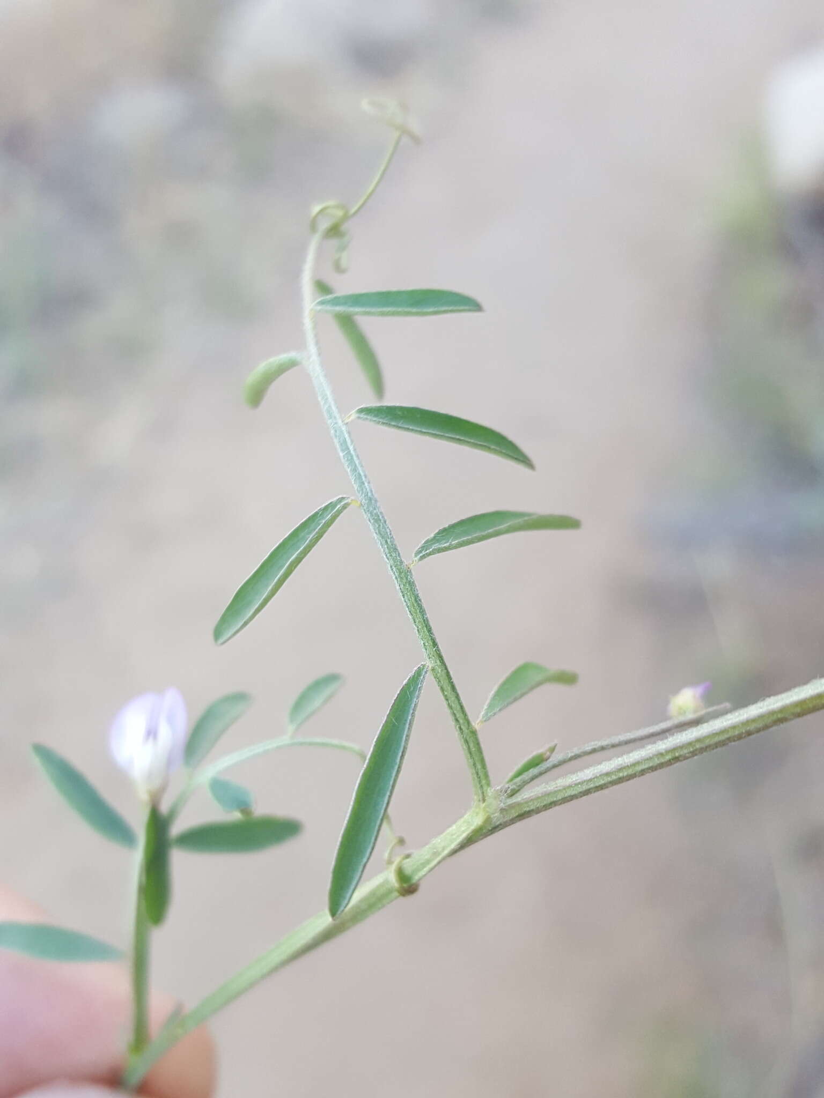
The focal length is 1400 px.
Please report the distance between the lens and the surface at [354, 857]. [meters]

0.085

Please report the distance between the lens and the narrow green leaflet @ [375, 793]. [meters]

0.085

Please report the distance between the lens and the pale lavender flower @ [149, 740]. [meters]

0.103

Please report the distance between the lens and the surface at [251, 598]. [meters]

0.088

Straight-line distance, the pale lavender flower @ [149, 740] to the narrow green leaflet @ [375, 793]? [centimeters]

2.4

